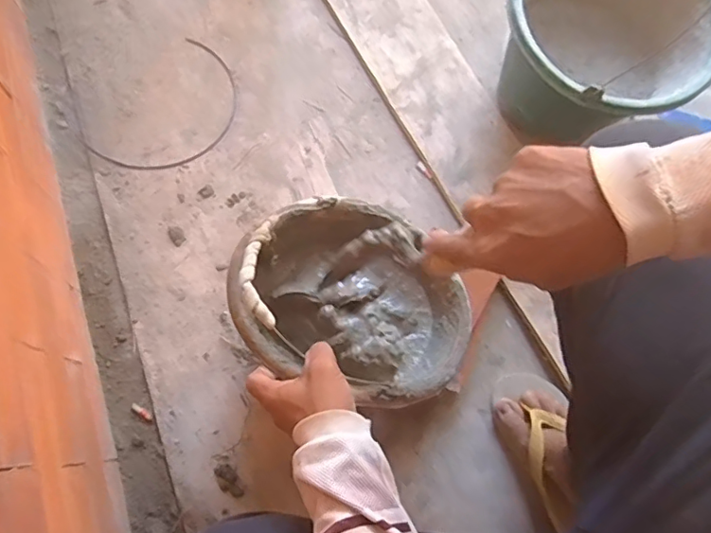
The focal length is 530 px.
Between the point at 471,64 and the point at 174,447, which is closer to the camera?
the point at 174,447

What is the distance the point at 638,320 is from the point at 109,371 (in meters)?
0.62

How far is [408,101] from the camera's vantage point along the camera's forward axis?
33.86 inches

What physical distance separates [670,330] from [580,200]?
0.734ft

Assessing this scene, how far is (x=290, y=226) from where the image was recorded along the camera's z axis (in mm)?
616

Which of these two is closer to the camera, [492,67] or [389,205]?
[389,205]

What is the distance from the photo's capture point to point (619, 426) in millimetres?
483

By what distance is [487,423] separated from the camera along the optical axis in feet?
2.41

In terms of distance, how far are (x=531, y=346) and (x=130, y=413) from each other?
1.835 feet

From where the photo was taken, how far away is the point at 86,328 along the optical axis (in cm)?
68.6

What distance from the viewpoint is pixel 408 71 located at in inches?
34.61

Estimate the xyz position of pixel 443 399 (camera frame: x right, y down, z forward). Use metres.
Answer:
(0.117, 0.183, 0.739)

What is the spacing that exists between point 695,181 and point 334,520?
0.31 metres

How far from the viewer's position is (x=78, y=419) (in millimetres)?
563

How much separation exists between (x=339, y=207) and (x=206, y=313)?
0.25 metres

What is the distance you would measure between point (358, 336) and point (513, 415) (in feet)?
0.85

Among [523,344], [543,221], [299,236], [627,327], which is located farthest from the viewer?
[523,344]

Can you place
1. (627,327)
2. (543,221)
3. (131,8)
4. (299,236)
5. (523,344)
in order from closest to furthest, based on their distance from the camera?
(543,221) → (627,327) → (299,236) → (523,344) → (131,8)

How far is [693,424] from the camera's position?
46.6 cm

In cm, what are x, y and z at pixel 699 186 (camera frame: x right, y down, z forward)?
(17.7, -4.0, 30.9)

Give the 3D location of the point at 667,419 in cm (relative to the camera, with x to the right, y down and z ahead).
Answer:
(25.7, 13.0, 47.3)

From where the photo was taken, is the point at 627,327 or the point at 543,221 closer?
the point at 543,221

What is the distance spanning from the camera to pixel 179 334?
0.71 meters
